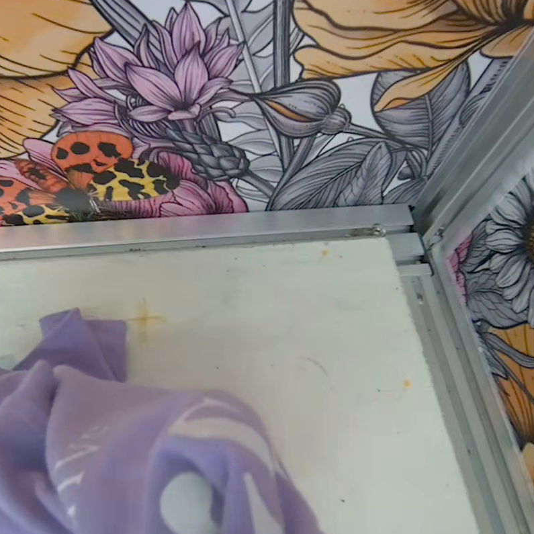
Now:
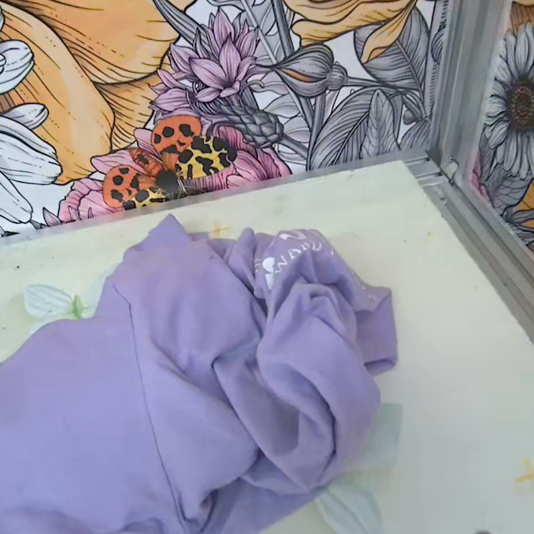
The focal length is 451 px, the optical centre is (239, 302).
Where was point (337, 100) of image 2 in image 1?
[328, 145]
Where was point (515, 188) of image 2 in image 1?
[501, 311]
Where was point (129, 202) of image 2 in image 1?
[14, 216]
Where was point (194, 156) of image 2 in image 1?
[117, 178]
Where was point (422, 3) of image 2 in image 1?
[476, 57]
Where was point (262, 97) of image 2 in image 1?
[230, 128]
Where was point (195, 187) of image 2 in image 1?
[114, 210]
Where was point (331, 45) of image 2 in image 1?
[342, 84]
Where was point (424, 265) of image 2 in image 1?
[396, 437]
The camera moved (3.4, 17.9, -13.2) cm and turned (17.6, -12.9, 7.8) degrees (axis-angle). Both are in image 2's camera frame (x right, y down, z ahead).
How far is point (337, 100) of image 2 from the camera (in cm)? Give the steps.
Match in image 1: (328, 145)
Lens distortion: small, but non-square pixels can throw off triangulation
Estimated depth ≈ 47.1 cm
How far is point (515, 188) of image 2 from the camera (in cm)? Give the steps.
Match in image 1: (501, 311)
Lens distortion: small, but non-square pixels can throw off triangulation
Estimated depth ≈ 43.1 cm
